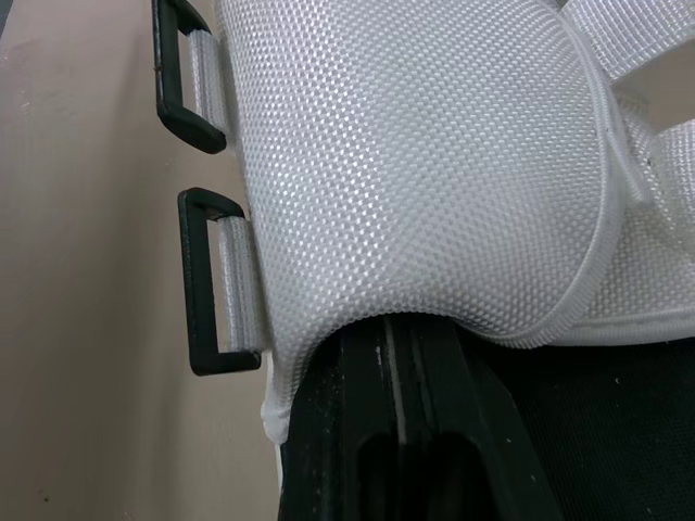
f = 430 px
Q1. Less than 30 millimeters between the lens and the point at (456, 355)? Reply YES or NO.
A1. NO

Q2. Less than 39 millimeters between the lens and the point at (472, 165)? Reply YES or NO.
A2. NO

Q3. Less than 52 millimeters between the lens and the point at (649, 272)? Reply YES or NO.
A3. NO

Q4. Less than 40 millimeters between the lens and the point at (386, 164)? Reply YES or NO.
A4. NO

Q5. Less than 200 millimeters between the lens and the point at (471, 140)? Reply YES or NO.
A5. YES

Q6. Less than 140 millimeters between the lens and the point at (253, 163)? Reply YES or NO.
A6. YES

